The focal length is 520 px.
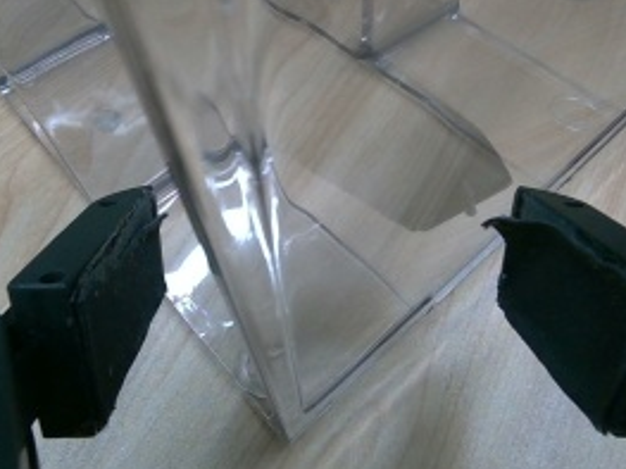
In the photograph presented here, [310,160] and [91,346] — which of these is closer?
[91,346]

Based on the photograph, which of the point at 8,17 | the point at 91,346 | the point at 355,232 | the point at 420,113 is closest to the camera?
the point at 91,346

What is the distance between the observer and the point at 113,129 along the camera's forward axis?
170 mm

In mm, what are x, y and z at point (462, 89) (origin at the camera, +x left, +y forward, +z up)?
(-50, 174, 49)

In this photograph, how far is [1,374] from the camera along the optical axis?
60 millimetres

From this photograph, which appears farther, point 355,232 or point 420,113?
point 420,113

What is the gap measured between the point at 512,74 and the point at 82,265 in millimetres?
157

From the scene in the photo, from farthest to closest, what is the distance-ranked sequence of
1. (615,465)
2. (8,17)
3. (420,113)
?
(8,17), (420,113), (615,465)

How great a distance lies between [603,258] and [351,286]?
68mm

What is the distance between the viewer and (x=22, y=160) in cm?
16.5

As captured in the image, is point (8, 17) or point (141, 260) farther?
point (8, 17)

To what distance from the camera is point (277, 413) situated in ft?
0.404

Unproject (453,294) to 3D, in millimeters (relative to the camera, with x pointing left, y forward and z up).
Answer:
(-37, 137, -16)

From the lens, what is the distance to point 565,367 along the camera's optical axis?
0.280ft

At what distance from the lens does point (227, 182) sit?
0.156 m

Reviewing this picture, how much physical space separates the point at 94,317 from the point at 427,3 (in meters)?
0.176

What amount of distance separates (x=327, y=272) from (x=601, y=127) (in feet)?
0.334

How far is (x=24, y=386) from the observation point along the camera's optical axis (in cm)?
6.5

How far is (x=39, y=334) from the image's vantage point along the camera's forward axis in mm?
69

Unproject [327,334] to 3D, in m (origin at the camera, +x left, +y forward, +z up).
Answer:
(-0.003, 0.125, -0.024)

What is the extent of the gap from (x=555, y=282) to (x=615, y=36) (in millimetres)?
143

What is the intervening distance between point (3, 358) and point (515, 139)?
0.492ft

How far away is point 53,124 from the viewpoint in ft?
0.567
